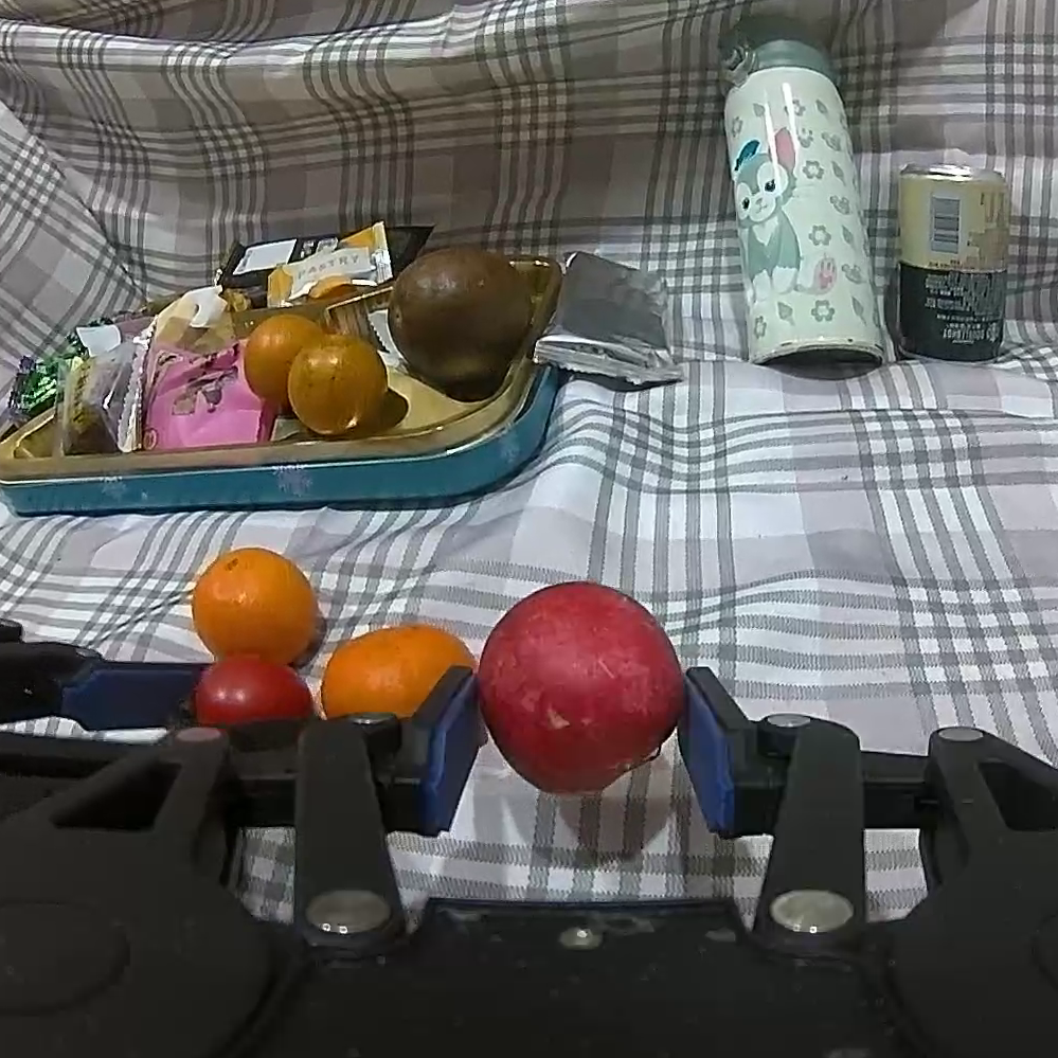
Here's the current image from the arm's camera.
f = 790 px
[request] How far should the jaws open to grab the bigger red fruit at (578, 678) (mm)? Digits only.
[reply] 36
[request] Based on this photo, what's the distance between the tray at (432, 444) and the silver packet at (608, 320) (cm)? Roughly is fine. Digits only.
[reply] 12
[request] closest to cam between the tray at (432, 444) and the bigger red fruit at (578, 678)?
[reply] bigger red fruit
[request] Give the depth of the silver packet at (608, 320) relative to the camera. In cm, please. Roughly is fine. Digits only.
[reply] 37
